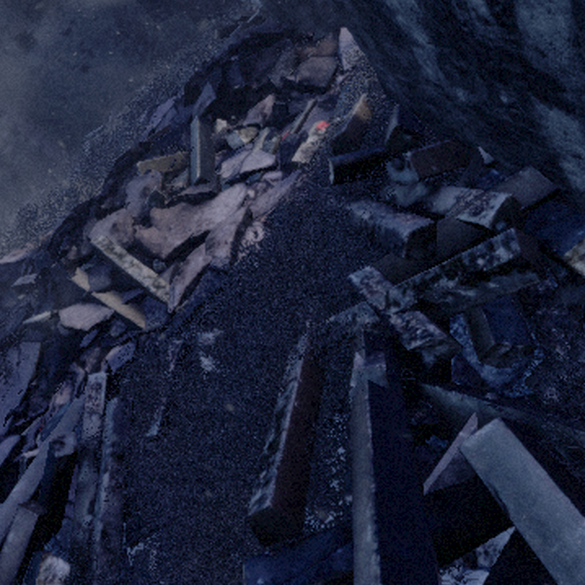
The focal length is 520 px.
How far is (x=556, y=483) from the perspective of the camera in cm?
194

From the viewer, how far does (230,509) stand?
9.08 feet

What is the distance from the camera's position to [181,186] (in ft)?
19.3

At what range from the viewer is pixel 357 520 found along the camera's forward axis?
7.25 ft

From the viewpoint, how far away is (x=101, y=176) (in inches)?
339

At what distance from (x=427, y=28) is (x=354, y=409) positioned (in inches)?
76.3

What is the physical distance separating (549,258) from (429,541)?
1.63 metres

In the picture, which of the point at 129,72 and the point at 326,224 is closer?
the point at 326,224

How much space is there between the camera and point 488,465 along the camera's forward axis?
2.12m

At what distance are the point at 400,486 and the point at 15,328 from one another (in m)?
5.30

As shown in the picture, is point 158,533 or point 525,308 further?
point 158,533

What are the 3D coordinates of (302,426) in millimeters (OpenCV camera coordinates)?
(32, 675, 2783)

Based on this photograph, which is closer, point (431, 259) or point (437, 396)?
point (437, 396)

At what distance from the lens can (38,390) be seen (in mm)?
5332

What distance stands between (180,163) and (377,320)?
4.28m

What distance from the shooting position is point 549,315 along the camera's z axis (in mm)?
2717

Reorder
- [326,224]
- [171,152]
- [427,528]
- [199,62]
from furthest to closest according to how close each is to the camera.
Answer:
[199,62] > [171,152] > [326,224] > [427,528]

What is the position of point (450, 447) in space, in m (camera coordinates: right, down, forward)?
(0.69, 0.68, 2.52)

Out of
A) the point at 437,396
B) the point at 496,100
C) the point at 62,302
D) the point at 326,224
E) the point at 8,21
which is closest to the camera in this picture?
the point at 496,100

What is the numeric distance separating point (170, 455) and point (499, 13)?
3.08 metres

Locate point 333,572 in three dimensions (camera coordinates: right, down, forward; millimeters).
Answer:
(143, 1096, 2205)

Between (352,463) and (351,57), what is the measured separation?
4544 mm

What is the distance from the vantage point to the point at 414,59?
2988 millimetres
